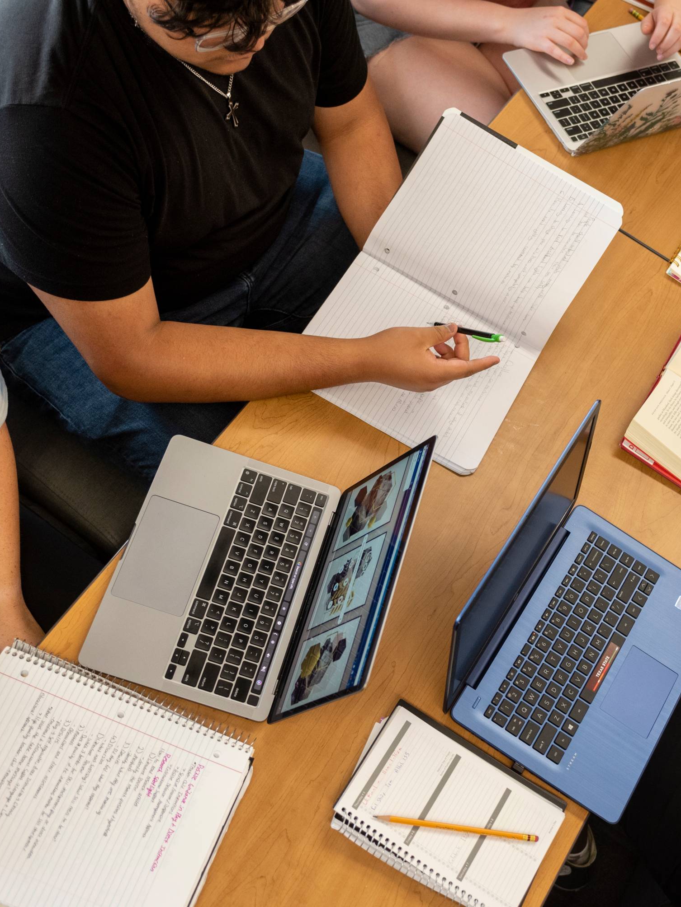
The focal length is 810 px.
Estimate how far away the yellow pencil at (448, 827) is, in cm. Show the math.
Edge pixels: (375, 817), (539, 838)
Actual size across the view: about 19.2 cm
Size in the image = sqrt((539 - 375)^2 + (838 - 817)^2) = 165 px
Distance from the camera = focal length * actual size / size in the image = 810 * 19.2 / 165 = 94.3 cm
